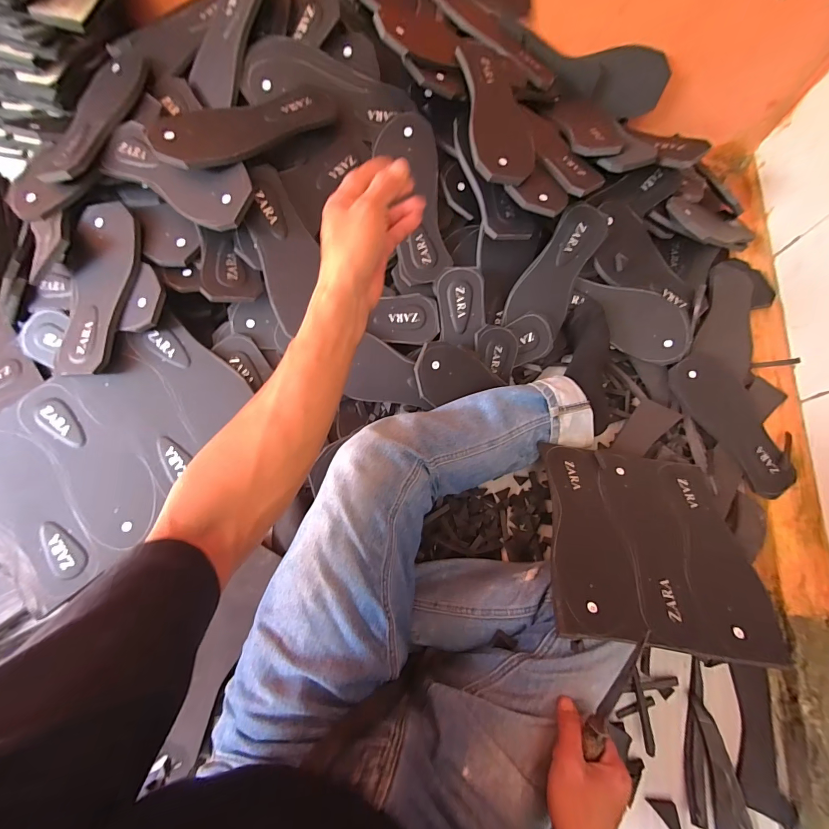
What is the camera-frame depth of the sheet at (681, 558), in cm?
46.7
